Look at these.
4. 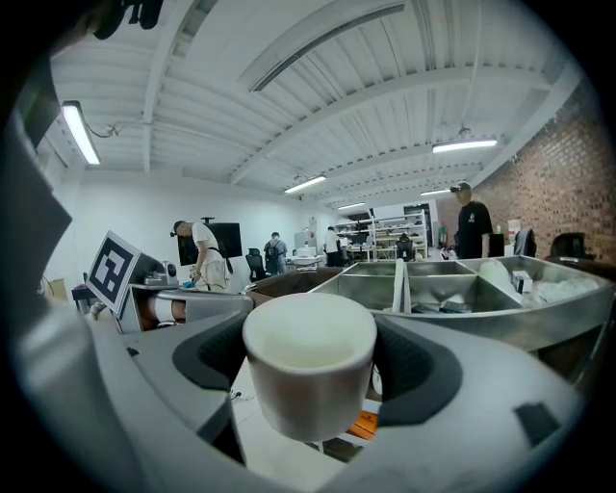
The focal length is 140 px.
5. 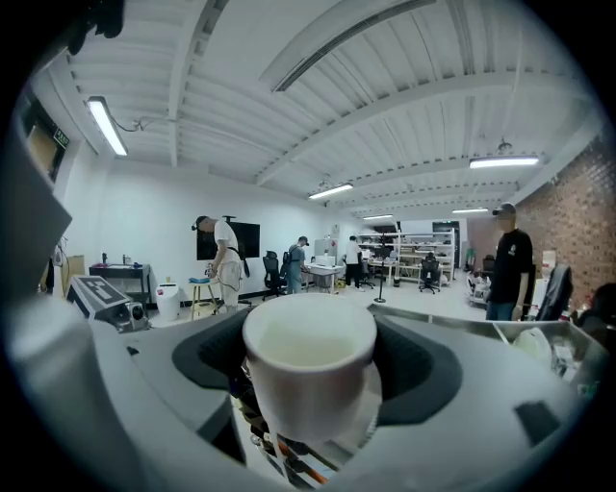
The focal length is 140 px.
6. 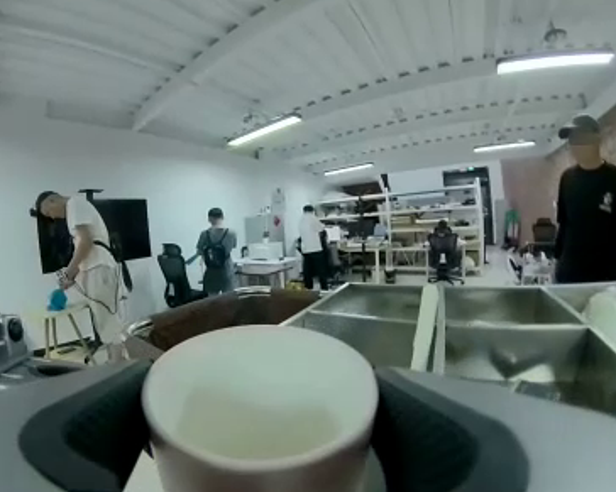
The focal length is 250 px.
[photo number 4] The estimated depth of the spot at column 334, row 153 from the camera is 8.5 feet.
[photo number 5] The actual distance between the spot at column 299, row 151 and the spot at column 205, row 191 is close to 6.6 feet.
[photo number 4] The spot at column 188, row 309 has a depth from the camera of 0.3 feet.
